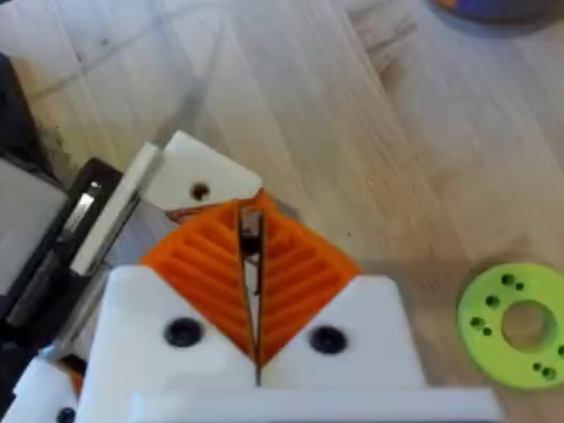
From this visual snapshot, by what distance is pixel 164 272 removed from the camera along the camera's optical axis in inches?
6.34

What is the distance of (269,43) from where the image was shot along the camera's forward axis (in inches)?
17.30

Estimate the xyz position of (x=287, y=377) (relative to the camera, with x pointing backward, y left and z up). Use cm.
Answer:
(-12.8, -0.1, -4.0)

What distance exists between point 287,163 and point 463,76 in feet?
0.51

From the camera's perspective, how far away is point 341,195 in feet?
1.40

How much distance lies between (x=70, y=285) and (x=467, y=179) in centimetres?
30.5

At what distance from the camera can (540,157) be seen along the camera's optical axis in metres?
0.41

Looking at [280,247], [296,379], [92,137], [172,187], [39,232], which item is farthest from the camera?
[92,137]

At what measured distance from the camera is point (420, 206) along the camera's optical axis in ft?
1.38

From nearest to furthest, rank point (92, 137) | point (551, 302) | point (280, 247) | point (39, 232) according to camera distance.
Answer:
point (280, 247)
point (39, 232)
point (551, 302)
point (92, 137)

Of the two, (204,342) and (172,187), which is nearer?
(204,342)

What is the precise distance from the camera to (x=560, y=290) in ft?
1.27

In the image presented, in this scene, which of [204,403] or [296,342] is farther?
[296,342]

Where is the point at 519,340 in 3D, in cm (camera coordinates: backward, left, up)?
(-40.2, -17.4, -9.5)

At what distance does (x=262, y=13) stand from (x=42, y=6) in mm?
206

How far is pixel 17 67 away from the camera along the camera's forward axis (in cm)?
46.0

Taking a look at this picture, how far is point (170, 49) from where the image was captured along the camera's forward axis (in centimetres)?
44.7

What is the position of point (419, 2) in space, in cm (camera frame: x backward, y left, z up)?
(-43.1, -11.1, 17.1)

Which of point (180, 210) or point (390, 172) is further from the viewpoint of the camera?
point (390, 172)

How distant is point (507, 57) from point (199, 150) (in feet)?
0.94

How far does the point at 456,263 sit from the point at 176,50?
291 millimetres

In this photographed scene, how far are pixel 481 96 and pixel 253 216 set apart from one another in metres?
0.30

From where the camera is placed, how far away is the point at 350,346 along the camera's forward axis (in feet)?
0.46
